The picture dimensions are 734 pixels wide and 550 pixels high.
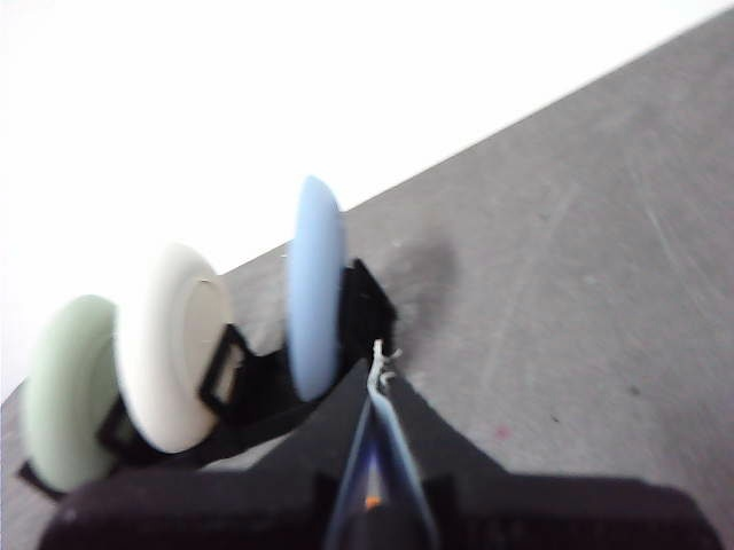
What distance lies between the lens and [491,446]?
357mm

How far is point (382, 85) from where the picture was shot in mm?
733

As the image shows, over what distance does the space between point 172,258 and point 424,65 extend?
0.452 m

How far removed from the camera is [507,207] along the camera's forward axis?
0.587 m

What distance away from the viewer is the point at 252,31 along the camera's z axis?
69.4 centimetres

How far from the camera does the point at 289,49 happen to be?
2.320ft

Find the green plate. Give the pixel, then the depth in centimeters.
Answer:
[63,395], 45.9 centimeters

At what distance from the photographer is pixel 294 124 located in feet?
2.508

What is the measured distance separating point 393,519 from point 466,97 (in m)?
0.732

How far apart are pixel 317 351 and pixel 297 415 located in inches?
4.51

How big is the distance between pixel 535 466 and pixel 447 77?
56.3 centimetres

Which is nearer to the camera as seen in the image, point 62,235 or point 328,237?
point 328,237

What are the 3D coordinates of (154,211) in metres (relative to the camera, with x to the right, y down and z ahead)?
(-0.362, -0.101, 0.846)

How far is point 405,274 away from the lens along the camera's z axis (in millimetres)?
594

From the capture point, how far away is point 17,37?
699 millimetres

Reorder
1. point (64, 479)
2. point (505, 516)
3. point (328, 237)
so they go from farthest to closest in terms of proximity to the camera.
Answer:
point (64, 479) → point (328, 237) → point (505, 516)

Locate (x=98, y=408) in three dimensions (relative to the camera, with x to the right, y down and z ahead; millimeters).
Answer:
(-271, 132, 507)

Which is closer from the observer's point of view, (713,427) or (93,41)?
(713,427)
